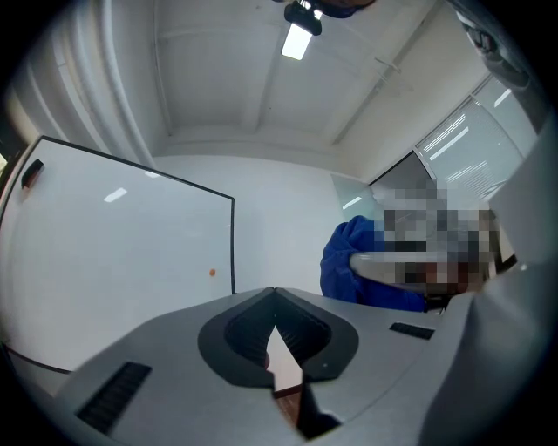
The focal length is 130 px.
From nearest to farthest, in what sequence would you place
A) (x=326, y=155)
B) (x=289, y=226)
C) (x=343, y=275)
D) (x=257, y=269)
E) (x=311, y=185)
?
(x=343, y=275) < (x=257, y=269) < (x=289, y=226) < (x=311, y=185) < (x=326, y=155)

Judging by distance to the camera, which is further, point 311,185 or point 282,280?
point 311,185

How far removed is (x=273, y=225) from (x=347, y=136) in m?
2.345

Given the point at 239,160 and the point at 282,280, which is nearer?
the point at 282,280

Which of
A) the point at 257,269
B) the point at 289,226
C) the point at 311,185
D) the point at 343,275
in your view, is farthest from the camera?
the point at 311,185

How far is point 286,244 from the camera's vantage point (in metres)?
1.224

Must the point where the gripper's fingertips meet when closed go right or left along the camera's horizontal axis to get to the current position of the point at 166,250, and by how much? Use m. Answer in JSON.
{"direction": "left", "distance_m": 0.496}

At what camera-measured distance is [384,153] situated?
5.153 feet

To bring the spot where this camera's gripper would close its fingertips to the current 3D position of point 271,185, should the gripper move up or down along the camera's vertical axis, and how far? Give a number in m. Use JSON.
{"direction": "up", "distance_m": 0.478}

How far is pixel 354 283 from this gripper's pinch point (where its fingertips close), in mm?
81

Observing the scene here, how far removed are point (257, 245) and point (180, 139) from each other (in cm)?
190.8

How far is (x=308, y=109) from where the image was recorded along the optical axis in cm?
169.9

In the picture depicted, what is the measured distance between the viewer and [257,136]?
184.0 centimetres

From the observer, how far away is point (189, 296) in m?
0.481

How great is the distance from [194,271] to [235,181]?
1.022 metres

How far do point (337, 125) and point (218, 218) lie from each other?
250.1 cm

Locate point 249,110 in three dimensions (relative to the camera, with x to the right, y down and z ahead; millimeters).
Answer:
(-413, -1661, 1545)

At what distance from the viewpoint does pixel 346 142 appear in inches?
84.42

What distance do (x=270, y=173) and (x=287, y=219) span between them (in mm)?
578

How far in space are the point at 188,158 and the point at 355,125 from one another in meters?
2.726

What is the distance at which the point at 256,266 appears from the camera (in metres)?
1.081

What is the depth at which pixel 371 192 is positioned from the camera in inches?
74.35

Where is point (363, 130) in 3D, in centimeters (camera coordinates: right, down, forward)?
(148.1, -163.4, 176.9)

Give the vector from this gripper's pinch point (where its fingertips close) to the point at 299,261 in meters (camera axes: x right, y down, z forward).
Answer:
(0.193, 0.308, 1.094)

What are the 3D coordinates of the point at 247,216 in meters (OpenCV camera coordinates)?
(-0.291, -0.068, 1.213)

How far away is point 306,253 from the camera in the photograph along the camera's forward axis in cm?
125.0

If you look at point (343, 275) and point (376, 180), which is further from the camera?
point (376, 180)
